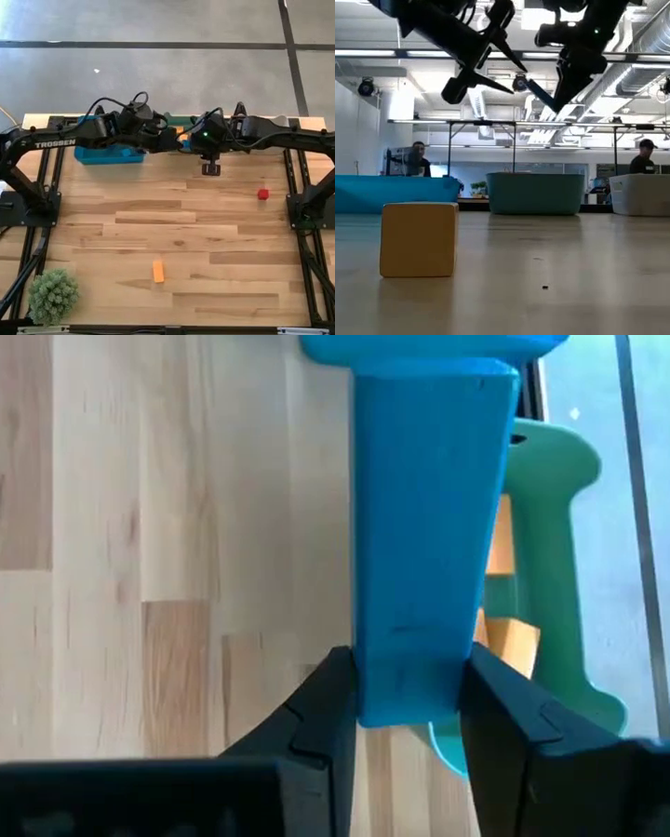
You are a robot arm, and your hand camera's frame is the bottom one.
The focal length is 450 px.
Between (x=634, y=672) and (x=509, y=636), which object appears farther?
(x=634, y=672)

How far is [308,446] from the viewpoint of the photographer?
0.313 m

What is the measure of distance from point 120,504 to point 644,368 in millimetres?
1936

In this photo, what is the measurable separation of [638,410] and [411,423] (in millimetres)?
1903

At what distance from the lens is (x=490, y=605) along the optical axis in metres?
0.339

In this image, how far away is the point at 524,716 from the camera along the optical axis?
0.068 meters

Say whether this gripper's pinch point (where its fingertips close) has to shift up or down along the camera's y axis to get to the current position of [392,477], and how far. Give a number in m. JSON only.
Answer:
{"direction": "up", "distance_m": 0.037}

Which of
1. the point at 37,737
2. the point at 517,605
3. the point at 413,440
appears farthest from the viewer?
the point at 517,605

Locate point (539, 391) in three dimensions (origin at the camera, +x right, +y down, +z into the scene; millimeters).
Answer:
(172, -163, 369)

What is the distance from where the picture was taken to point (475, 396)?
0.066 metres

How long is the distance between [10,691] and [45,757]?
4.0 cm

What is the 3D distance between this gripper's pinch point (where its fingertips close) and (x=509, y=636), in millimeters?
224

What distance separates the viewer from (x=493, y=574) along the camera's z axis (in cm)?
33.0

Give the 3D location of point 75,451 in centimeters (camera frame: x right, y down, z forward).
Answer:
(-14.7, -7.7, 26.5)

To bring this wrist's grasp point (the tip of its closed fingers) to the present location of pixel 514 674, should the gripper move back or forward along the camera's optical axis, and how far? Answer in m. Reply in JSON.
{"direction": "back", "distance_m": 0.025}

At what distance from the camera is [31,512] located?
0.835 feet

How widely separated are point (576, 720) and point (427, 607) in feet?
0.103

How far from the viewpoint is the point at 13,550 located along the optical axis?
0.250 metres

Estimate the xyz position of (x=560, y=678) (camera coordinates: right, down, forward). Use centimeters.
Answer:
(16.3, 6.7, 31.6)

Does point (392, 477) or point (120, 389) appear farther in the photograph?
point (120, 389)

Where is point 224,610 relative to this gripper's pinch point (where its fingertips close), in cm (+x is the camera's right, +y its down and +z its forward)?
(-8.4, -0.4, 17.5)

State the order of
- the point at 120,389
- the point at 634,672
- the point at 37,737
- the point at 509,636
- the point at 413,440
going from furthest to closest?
1. the point at 634,672
2. the point at 509,636
3. the point at 120,389
4. the point at 37,737
5. the point at 413,440

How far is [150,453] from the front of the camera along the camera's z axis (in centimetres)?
27.8

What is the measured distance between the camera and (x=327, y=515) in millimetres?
312

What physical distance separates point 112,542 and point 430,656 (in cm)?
23.2

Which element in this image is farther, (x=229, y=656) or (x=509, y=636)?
(x=509, y=636)

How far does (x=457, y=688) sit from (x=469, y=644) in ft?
0.037
